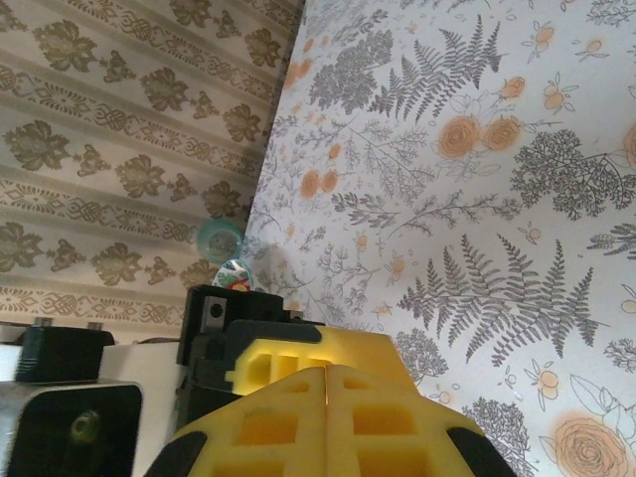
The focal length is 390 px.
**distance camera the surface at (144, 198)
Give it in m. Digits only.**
0.608

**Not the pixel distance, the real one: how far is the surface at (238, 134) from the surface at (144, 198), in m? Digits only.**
0.194

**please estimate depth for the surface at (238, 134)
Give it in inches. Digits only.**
27.0

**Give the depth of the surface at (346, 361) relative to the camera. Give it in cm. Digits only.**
11.9

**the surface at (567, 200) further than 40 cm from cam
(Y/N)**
N

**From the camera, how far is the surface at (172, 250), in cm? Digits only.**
64.5

